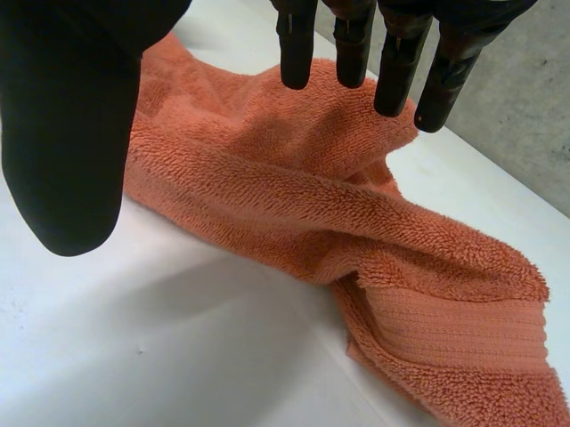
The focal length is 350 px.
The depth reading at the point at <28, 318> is 5.3 inches.
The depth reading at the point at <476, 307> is 6.3 inches.
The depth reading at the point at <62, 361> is 5.1 inches.
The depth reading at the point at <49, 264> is 6.0 inches.
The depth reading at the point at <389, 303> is 6.2 inches.
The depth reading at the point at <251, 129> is 8.1 inches.
